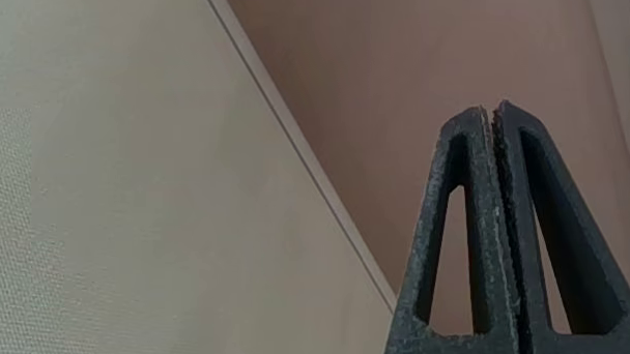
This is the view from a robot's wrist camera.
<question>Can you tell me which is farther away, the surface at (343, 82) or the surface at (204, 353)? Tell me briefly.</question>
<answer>The surface at (343, 82) is deeper.</answer>
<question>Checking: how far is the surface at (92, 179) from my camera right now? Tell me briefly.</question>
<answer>The depth is 30 centimetres.</answer>
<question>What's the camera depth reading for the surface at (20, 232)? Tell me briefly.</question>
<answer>Maybe 26 centimetres.</answer>
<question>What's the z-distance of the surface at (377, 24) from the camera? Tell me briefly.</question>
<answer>Estimated at 55 centimetres.</answer>
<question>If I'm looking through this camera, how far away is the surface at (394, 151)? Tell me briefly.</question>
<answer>Looks like 62 centimetres.</answer>
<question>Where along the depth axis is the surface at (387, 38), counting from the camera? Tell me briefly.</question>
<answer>Maybe 56 centimetres.</answer>
